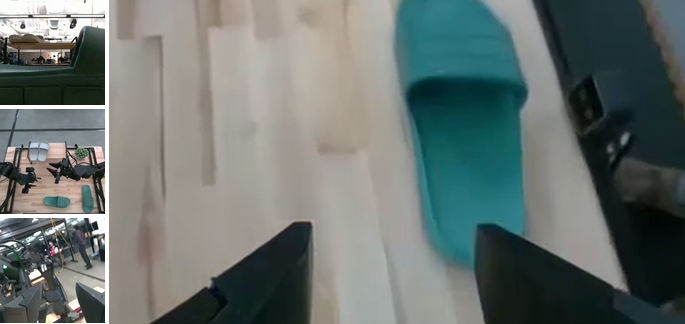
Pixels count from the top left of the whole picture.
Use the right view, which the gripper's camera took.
the surface at <504, 57> distance from the surface at <477, 34> (mm) ... 30
distance from camera to the teal slide seen at <461, 125> (mm) ... 438
measured depth of the surface at <412, 145> (mm) ... 454
the surface at <110, 4> camera range (mm) ... 471
the surface at <504, 57> z-depth (mm) ... 431
depth of the surface at <477, 34> (mm) ... 436
